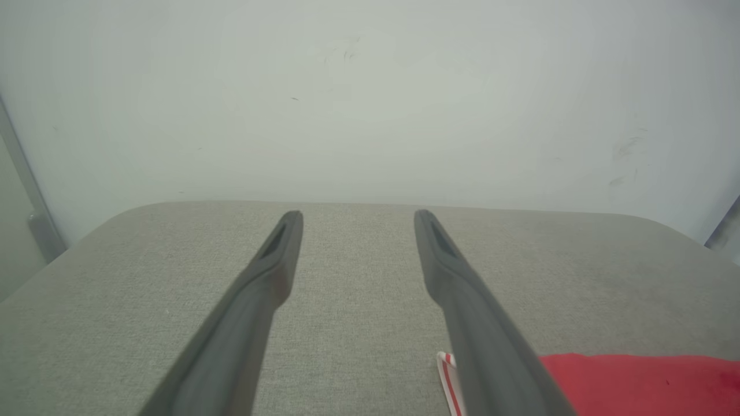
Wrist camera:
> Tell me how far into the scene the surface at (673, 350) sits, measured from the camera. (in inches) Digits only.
11.1
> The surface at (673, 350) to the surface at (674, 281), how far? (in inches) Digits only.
6.2
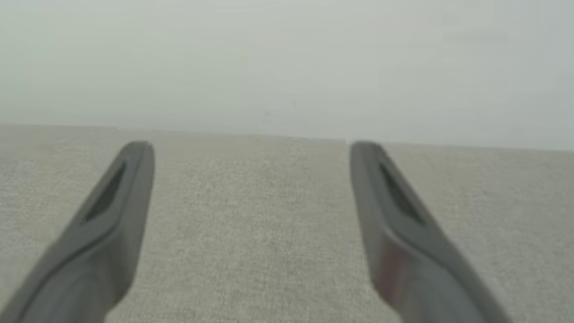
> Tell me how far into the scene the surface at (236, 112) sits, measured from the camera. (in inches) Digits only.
27.5
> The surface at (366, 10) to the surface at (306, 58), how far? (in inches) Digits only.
3.8
